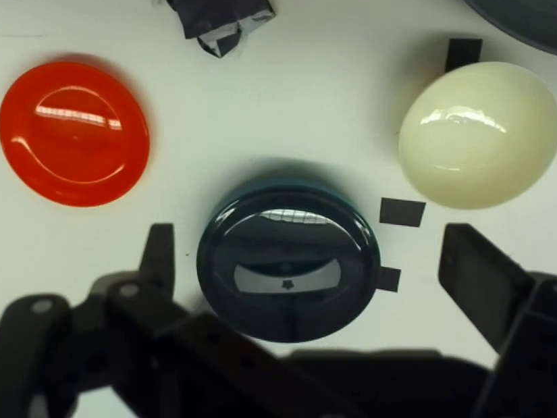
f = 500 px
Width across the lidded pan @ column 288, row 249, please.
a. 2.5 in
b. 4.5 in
b
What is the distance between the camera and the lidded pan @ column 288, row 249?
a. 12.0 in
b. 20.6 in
a
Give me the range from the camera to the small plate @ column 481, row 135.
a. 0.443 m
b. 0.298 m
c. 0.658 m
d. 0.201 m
b
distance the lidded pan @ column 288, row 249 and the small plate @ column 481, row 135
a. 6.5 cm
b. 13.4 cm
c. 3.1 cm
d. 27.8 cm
b
